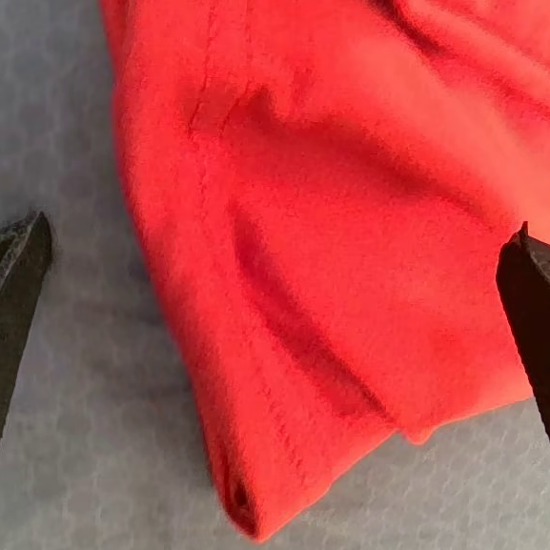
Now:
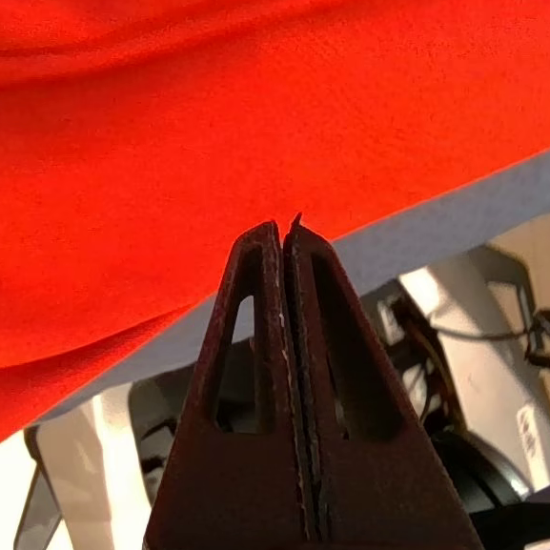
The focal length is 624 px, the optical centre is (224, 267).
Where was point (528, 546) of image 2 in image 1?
out of view
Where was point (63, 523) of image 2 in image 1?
out of view
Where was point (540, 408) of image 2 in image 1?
out of view
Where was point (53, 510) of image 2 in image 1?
out of view
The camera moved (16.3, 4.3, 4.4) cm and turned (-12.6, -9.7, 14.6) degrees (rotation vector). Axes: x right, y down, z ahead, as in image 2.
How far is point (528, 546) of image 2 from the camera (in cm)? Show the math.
Match in image 1: out of view, so can't triangulate
Depth ~ 33.2 cm
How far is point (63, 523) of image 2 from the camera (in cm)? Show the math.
Match in image 1: out of view, so can't triangulate
Depth ~ 59.7 cm
